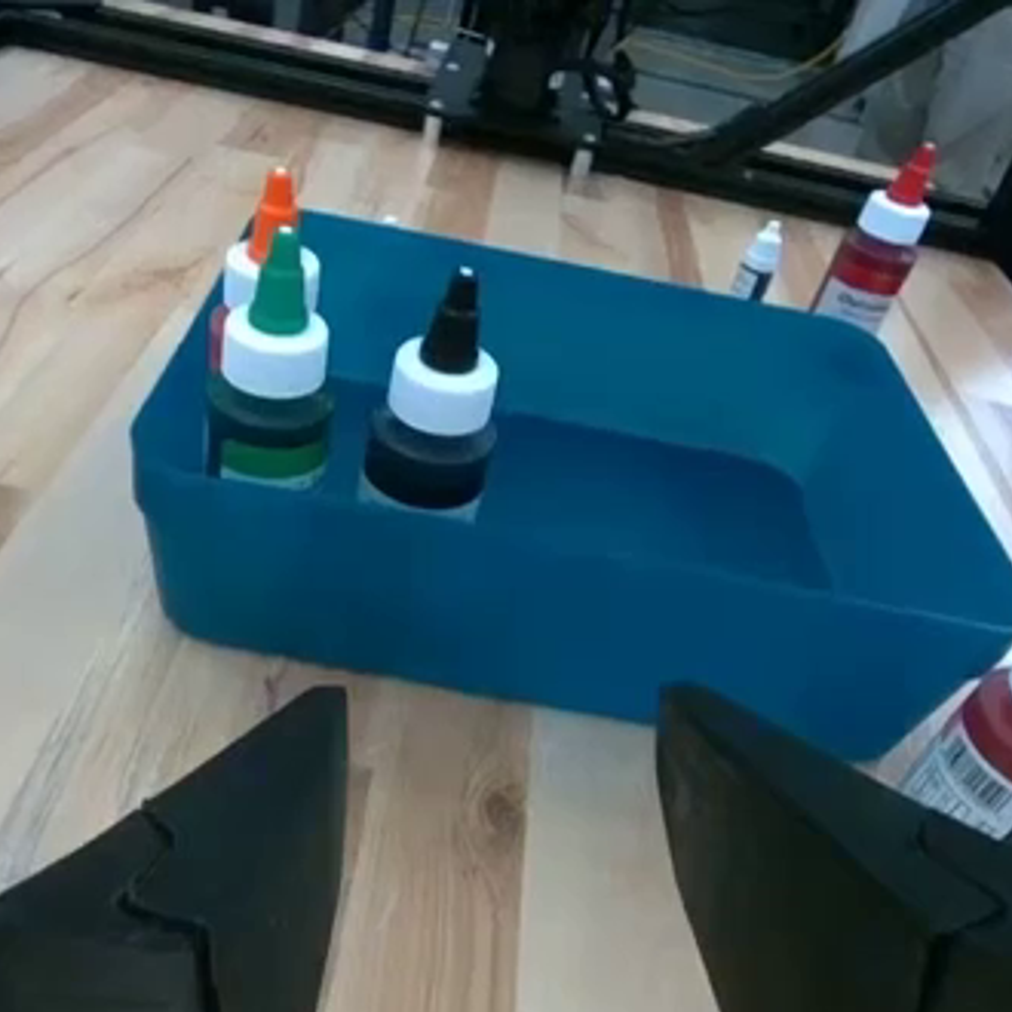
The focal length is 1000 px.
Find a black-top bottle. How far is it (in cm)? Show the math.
Position in the image: (430, 443)
Edge pixels: (419, 507), (463, 269)
Apparent span = √((463 - 419)² + (507 - 269)²) = 242 px
Real span ≈ 6.1 cm
Depth = focal length × real span / apparent span = 1000 × 6.1 / 242 = 25.2 cm
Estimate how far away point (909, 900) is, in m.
0.061
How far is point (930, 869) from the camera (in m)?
0.065
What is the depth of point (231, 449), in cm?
26.4
